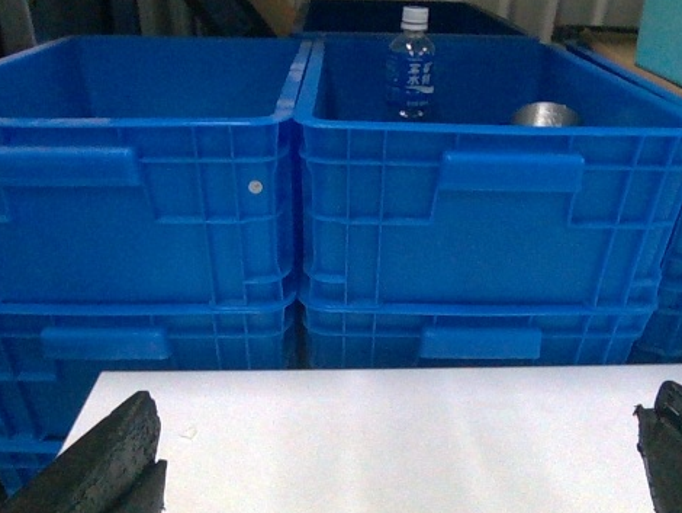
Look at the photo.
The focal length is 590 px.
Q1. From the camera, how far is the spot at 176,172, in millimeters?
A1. Around 426 mm.

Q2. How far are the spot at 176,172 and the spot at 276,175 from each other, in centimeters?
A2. Around 7.1 cm.

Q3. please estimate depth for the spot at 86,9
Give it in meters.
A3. Around 1.002 m.

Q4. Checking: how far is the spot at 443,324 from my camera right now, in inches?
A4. Around 19.6 in.

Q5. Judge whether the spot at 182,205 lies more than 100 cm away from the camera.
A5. No.

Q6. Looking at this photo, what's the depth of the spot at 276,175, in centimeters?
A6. Around 43.5 cm.

